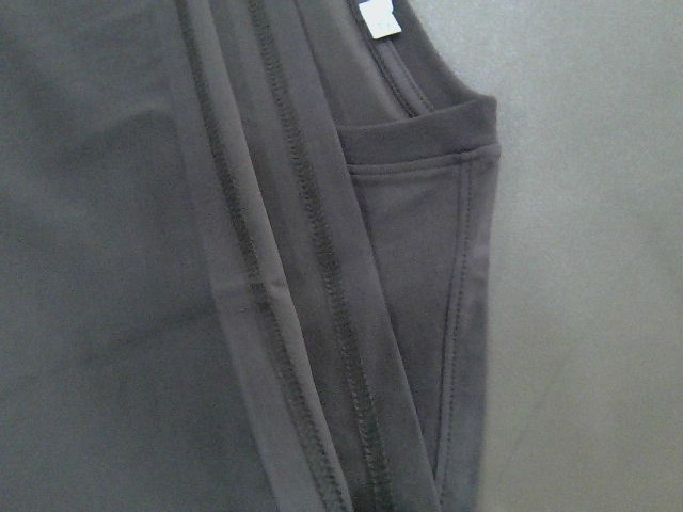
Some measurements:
How far off is the collar located at 427,140 from whoever took this picture, in millimetres? Roughly is fine. Answer in JSON. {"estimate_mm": 190}
The spot at 495,225: less than 70 mm from camera? Answer in JSON. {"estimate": false}
In this picture, how far from the camera is the spot at 229,324, in millimetres? Roughly is fine. Answer in JSON. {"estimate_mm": 194}
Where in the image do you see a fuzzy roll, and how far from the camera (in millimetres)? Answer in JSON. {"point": null, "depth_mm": null}
